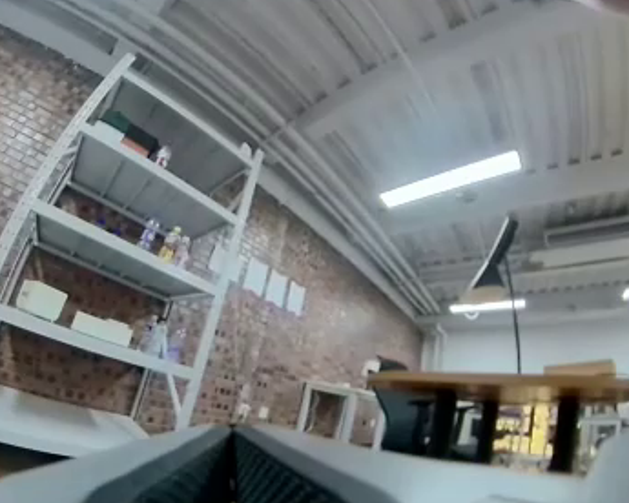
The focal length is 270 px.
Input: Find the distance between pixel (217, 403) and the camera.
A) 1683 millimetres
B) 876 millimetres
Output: A
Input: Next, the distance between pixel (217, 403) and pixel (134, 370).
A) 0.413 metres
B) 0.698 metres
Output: B
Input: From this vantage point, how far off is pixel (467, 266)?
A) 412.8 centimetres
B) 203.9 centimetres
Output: A
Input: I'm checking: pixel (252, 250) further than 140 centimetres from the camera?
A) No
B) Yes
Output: B
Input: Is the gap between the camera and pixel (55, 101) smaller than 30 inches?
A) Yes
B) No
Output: B
